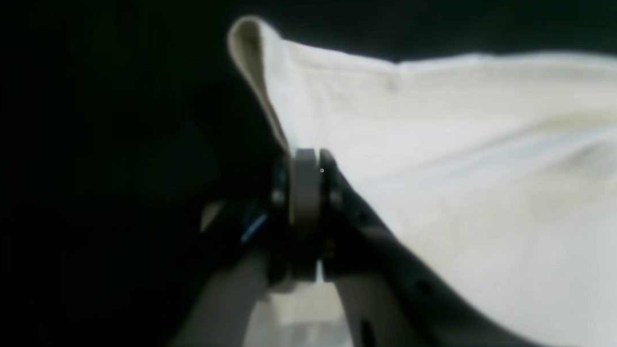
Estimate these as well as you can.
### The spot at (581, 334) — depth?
174 millimetres

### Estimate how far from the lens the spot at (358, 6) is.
162 millimetres

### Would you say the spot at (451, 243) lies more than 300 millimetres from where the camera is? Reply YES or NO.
NO

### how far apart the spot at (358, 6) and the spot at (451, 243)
132 millimetres

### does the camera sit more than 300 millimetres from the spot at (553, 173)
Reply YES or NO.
NO

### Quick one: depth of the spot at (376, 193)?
146 millimetres

